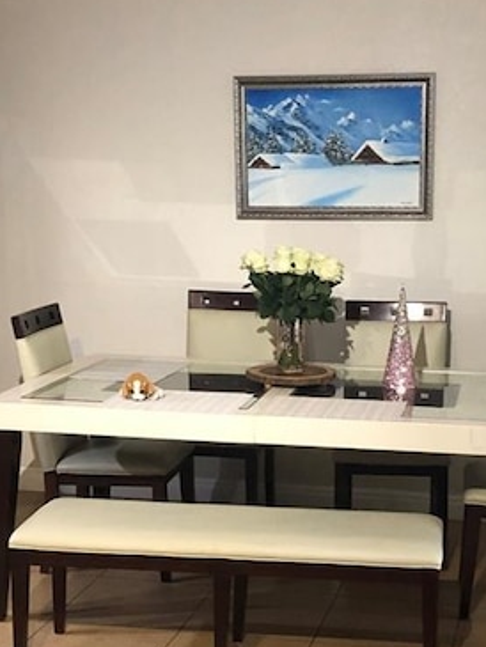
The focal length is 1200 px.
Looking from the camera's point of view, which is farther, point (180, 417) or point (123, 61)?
point (123, 61)

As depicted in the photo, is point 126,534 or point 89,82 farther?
point 89,82

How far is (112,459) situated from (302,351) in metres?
0.75

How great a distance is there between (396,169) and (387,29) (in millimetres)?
531

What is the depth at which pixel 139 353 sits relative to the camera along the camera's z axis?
200 inches

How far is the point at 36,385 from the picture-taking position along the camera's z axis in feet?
12.5

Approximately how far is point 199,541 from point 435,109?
216 cm

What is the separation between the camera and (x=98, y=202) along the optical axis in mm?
5073

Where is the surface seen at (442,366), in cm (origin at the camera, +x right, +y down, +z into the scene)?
(73, 16, 433)

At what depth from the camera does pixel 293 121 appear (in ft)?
15.8

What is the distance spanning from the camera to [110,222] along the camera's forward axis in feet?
16.7

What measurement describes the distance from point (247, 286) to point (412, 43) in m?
1.14

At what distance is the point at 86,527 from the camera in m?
3.39

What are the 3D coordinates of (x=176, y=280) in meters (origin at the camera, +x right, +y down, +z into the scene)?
(-0.27, -0.17, 5.03)

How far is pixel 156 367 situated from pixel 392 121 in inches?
54.4

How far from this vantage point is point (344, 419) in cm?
333

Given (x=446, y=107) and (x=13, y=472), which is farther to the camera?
(x=446, y=107)

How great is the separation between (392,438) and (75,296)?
2.21 meters

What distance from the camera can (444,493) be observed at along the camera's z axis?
4213mm

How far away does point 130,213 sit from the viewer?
5.05 meters

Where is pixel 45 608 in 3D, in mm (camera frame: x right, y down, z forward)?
(-654, 947, 3940)
